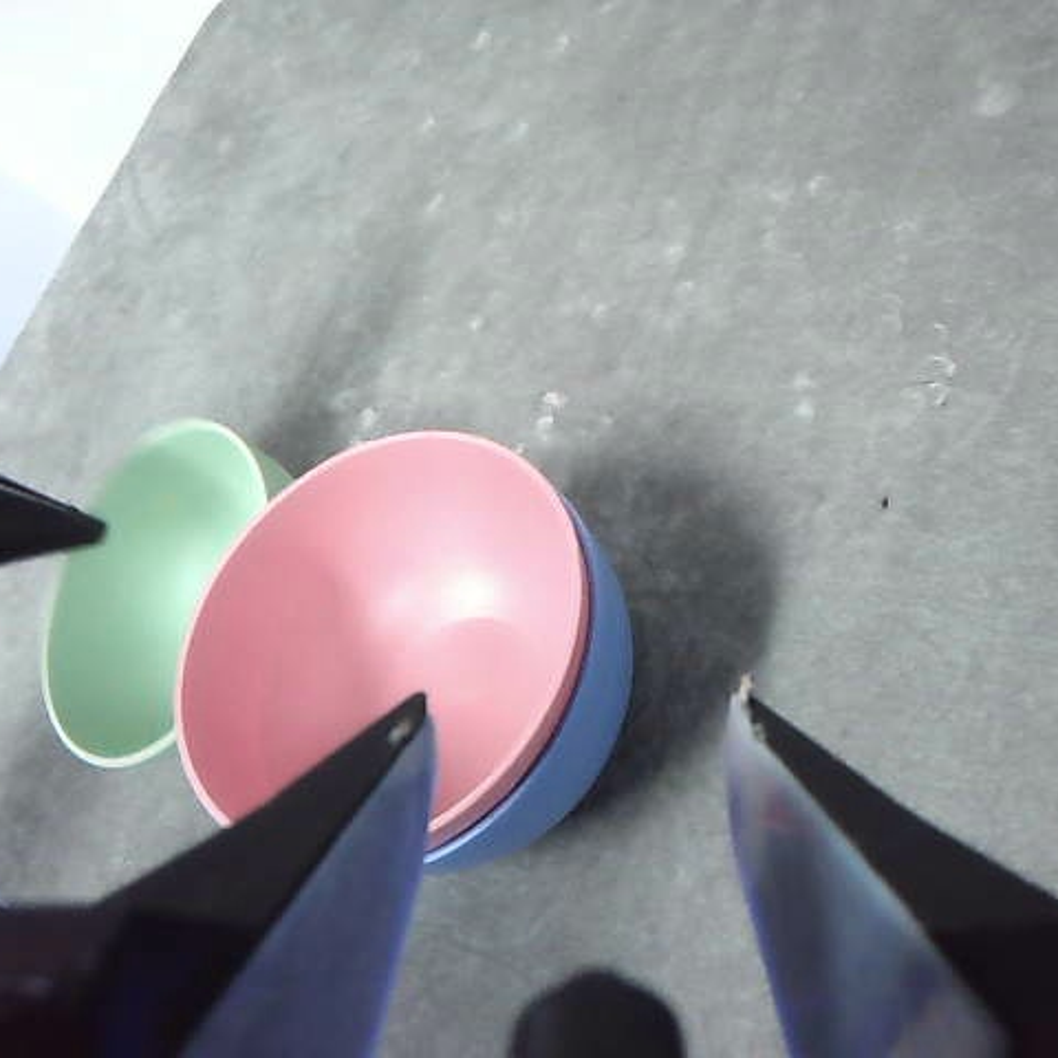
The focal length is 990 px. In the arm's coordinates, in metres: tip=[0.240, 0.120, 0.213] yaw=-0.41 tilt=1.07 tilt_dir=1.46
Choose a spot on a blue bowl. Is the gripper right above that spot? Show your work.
Blue bowl: at (587, 699)
Going straight down, the gripper lands at: (924, 996)
Error right in the image ≈ -0.073 m
Error up in the image ≈ 0.080 m
Image right, in the arm's axes = (cos(yaw), sin(yaw)) = (cos(-0.41), sin(-0.41)) = (0.917, -0.399)
Image up, in the arm's axes = (-sin(yaw), cos(yaw)) = (0.399, 0.917)
Move = error right * image right + error up * image up = -0.073 * (0.917, -0.399) + 0.080 * (0.399, 0.917) = (-0.035, 0.102) m
New position = tip + move = (0.240, 0.120) + (-0.035, 0.102) = (0.205, 0.222) m
Distance to move = sqrt((-0.035)^2 + 0.102^2) = 0.108 m
Lined up (within 0.02 m)? 0.108 >= 0.02, so no
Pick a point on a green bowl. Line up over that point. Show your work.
Green bowl: at (135, 585)
Going straight down, the gripper lands at: (924, 996)
Error right in the image ≈ -0.323 m
Error up in the image ≈ 0.200 m
Image right, in the arm's axes = (cos(yaw), sin(yaw)) = (cos(-0.41), sin(-0.41)) = (0.917, -0.399)
Image up, in the arm's axes = (-sin(yaw), cos(yaw)) = (0.399, 0.917)
Move = error right * image right + error up * image up = -0.323 * (0.917, -0.399) + 0.200 * (0.399, 0.917) = (-0.216, 0.312) m
New position = tip + move = (0.240, 0.120) + (-0.216, 0.312) = (0.024, 0.432) m
Distance to move = sqrt((-0.216)^2 + 0.312^2) = 0.379 m
Already lined up (within 0.02 m)? 0.379 >= 0.02, so no
